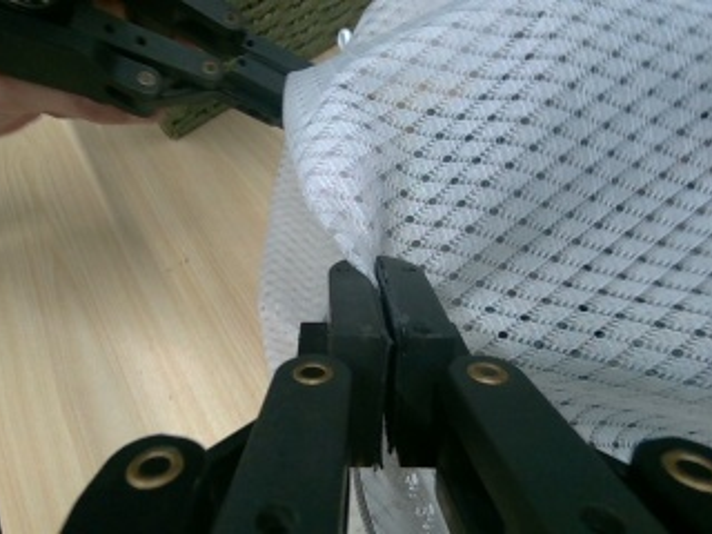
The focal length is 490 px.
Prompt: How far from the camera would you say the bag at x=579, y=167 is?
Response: 5.2 inches

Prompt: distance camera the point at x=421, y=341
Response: 3.0 inches

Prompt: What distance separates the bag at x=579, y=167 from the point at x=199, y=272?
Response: 8.1 inches

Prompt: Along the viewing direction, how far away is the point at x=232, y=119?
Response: 12.9 inches

